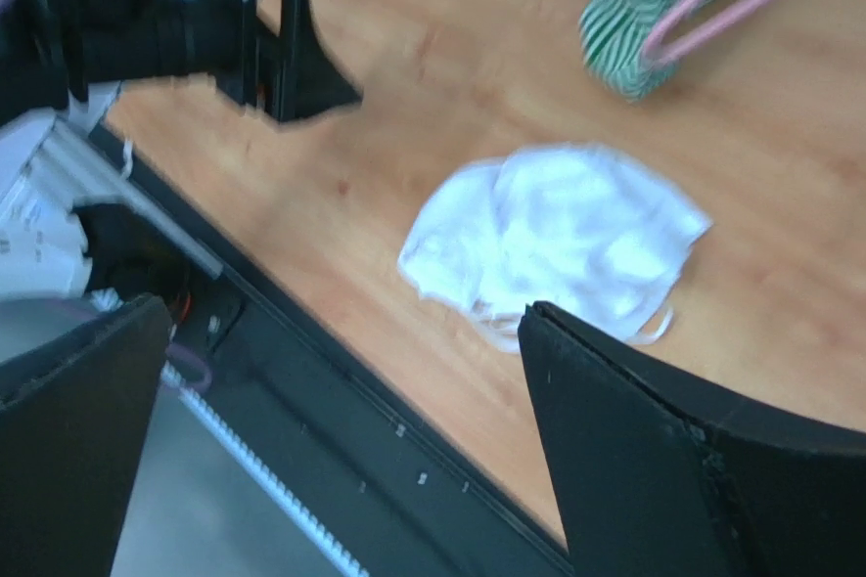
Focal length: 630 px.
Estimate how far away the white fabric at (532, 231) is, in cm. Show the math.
Physical size ≈ 22.6 cm
Endpoints: (449, 178), (670, 320)
Size in the image = √((670 - 449)² + (320 - 178)²) = 263 px
Depth = focal length · physical size / size in the image = 630 · 22.6 / 263 = 54.1 cm
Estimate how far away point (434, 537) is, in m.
0.542
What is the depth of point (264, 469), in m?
0.622
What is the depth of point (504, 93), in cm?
62.7
